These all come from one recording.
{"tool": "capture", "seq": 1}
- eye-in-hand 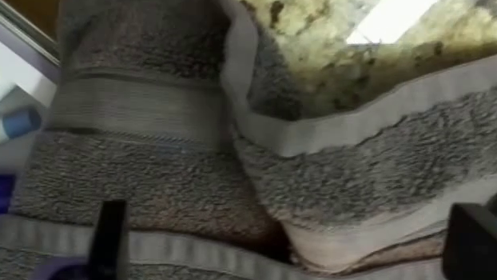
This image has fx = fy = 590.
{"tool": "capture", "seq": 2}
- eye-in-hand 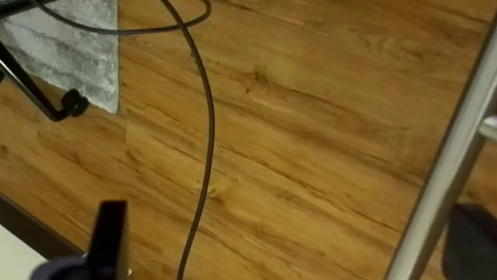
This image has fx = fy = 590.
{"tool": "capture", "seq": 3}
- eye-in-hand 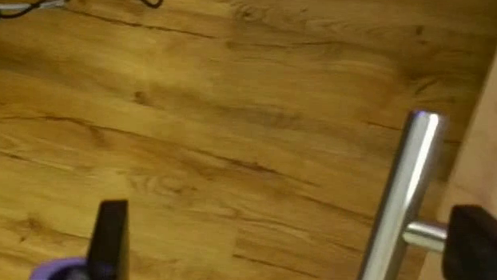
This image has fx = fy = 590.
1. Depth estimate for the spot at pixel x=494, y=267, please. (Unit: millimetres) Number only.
143
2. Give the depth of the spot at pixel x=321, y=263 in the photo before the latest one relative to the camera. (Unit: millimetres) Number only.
1288
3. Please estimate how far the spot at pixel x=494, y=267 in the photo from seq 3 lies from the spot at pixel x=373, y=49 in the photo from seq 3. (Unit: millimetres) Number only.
791
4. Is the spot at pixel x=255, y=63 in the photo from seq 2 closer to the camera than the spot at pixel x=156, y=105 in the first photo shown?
No
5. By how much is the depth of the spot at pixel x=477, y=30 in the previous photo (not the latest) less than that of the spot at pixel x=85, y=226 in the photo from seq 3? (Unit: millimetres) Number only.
149
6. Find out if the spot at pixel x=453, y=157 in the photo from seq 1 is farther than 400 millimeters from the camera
No
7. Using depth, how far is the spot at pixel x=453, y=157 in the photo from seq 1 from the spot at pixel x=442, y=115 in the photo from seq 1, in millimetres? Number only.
21
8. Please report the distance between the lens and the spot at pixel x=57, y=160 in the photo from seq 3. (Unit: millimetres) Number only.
1032
